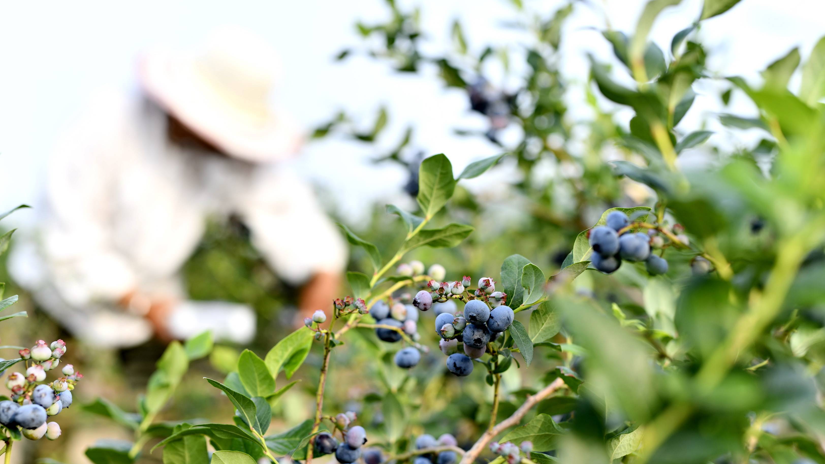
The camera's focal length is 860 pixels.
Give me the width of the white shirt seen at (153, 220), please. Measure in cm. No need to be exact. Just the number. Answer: 54
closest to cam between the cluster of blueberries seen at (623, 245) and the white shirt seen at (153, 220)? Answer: cluster of blueberries
